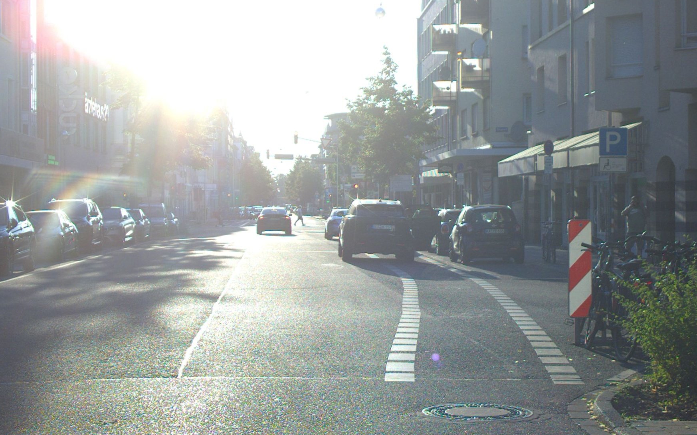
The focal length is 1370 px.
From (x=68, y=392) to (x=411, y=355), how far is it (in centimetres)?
375

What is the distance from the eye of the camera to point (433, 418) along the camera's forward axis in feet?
31.9

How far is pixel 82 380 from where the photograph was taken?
11.6 metres

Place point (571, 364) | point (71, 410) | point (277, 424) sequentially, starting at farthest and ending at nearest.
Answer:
point (571, 364) → point (71, 410) → point (277, 424)

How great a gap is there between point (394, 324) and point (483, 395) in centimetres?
607

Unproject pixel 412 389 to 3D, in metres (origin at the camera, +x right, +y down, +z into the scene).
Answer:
(0.52, 1.39, 11.09)

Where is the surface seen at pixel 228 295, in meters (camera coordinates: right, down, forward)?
(-1.92, 1.24, 21.95)

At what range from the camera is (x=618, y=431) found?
9.05m

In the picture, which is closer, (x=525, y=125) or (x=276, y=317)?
(x=276, y=317)

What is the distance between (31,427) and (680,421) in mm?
4523

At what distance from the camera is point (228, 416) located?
968 centimetres

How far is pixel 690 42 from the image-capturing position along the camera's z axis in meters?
30.2

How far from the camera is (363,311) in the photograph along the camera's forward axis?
19452 mm

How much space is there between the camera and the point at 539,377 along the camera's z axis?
1199cm

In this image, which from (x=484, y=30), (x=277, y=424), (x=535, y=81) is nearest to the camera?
(x=277, y=424)

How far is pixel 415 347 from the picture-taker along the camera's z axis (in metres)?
14.2

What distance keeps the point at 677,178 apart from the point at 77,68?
35.6m

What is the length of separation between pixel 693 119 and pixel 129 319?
18875mm

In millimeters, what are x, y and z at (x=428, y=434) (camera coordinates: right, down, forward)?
(526, 1425, 9056)

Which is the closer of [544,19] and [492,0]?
[544,19]

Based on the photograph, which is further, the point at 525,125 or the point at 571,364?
the point at 525,125

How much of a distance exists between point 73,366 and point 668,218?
2457cm

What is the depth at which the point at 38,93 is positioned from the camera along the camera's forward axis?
56.3 metres
